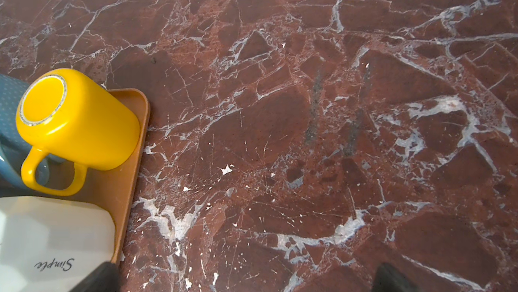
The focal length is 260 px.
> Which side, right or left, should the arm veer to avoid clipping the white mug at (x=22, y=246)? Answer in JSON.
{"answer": "right"}
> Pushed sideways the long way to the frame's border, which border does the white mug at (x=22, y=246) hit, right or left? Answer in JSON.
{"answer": "right"}
